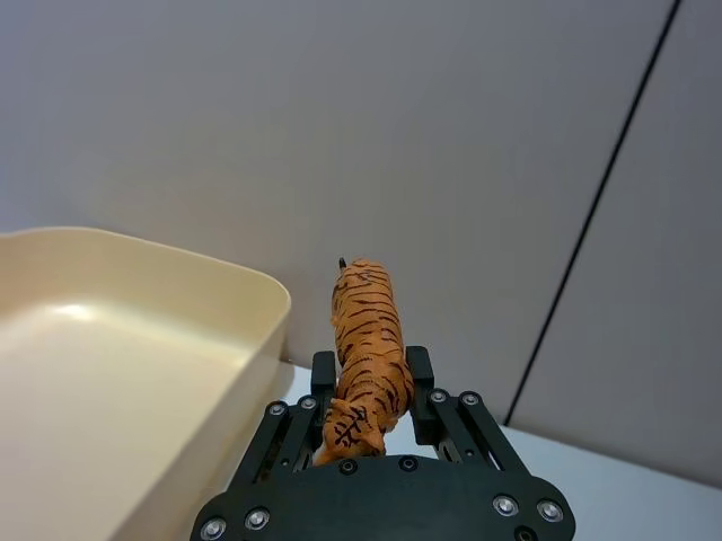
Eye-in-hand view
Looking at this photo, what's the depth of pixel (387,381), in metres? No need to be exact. Close to 0.15 m.
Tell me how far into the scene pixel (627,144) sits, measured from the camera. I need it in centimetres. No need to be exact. Around 28 cm.
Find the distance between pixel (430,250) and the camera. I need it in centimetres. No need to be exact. The camera is 34 cm from pixel (430,250).
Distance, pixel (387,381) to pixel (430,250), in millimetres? Approximately 201 mm.
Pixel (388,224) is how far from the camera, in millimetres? Close to 342 mm.
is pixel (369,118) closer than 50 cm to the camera Yes
